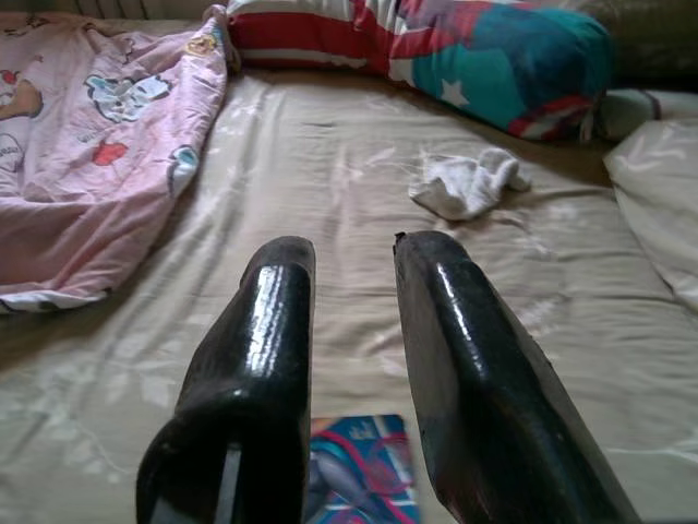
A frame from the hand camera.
Input: Tell me the distance from the viewpoint to point (63, 366). Report lengths in mm. Return JSON.
Output: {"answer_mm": 468}
Input: Guess how far the white sock near (467, 181) is from the lens. Report lengths in mm. Return JSON.
Output: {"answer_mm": 686}
Input: Give me the range from the camera to point (623, 419). Report lengths in mm. Return JSON.
Output: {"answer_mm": 417}
Input: Which is nearer in depth, point (19, 361) or point (189, 155)? Return JSON.
Output: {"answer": "point (19, 361)"}
